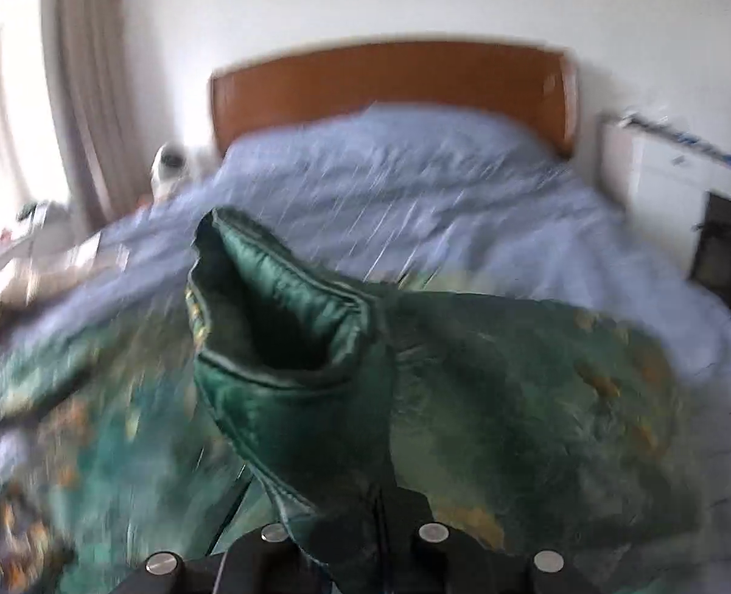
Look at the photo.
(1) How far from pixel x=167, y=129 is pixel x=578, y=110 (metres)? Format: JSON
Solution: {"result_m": 2.298}
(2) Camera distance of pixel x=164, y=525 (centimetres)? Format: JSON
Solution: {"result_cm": 18.7}
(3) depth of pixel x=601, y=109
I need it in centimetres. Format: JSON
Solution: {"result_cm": 143.3}
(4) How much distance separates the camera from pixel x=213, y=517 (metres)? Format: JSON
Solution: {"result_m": 0.198}
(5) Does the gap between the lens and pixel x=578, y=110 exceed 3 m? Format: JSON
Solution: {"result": false}
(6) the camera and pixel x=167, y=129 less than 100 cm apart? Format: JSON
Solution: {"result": false}
